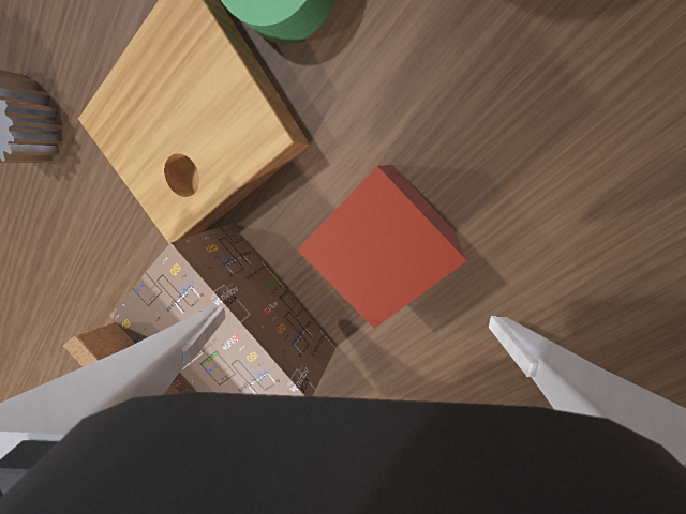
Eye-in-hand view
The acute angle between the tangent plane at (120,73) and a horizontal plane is 0°.
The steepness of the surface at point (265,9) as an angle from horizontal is 0°.
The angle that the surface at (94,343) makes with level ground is 63°.
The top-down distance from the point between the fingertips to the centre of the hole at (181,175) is 0.110 m.
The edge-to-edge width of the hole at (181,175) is 0.021 m.
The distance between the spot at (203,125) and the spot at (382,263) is 0.106 m.
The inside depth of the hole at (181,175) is 0.011 m.
